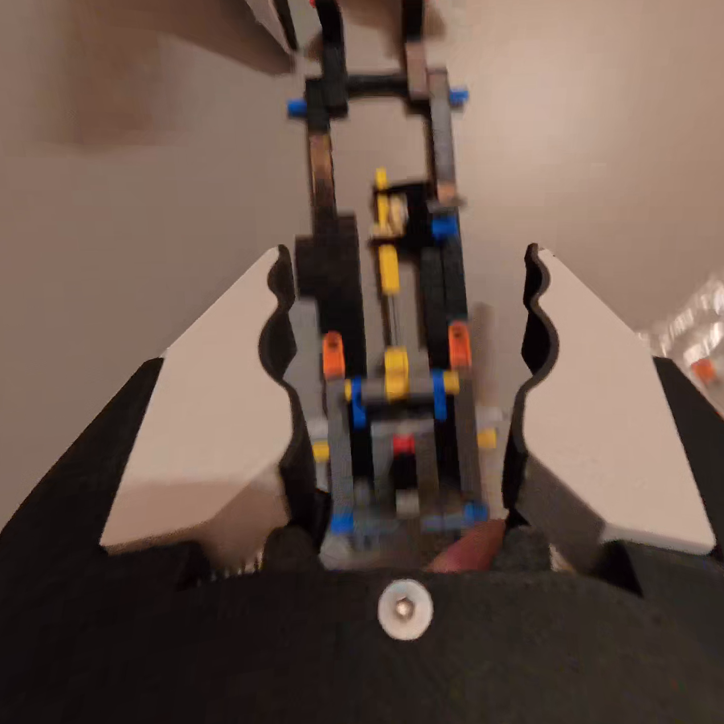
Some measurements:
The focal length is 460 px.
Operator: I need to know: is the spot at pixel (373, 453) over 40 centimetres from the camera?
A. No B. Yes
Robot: A.
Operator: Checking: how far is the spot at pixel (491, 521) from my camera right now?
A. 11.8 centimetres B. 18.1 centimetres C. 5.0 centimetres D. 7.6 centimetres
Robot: B.
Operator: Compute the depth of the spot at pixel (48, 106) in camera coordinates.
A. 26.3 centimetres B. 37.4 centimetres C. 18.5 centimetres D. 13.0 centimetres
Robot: C.
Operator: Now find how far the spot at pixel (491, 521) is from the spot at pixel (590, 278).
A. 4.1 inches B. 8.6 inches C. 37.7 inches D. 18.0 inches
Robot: A.
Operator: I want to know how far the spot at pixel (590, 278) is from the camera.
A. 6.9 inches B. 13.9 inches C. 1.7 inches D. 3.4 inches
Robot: A.
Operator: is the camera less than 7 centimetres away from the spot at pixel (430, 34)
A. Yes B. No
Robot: B.
